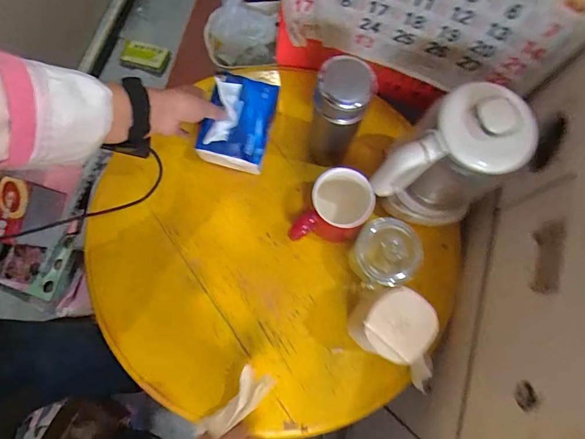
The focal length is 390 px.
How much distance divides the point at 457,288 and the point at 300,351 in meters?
0.26

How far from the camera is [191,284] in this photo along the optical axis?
591 millimetres

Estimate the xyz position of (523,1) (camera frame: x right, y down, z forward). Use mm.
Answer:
(261, -246, 440)

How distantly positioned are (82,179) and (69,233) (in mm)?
162

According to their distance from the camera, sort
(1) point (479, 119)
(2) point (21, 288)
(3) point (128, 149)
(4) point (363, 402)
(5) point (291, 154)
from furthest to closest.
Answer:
(2) point (21, 288)
(5) point (291, 154)
(4) point (363, 402)
(3) point (128, 149)
(1) point (479, 119)

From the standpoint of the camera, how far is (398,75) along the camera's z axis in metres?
0.61

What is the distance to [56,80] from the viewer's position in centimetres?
36.5

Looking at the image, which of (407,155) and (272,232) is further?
(272,232)

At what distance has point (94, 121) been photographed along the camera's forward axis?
392 mm

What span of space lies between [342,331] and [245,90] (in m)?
0.39

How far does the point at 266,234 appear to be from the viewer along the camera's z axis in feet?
2.00

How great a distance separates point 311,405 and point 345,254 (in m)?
0.22

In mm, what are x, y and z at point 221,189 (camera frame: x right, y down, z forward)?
(-114, -48, 624)

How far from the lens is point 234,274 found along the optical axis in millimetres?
596

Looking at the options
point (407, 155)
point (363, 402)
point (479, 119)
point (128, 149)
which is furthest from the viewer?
point (363, 402)

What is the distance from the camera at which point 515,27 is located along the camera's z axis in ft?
1.54

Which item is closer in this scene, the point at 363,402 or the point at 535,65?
the point at 535,65

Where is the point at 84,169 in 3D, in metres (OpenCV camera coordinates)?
(-0.601, -0.145, 1.124)

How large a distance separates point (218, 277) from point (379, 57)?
412mm

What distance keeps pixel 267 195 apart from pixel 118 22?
1.16 m

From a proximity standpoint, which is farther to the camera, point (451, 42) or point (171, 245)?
point (171, 245)

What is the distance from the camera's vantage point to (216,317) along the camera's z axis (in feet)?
1.92

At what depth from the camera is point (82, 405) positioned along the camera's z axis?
1099 millimetres
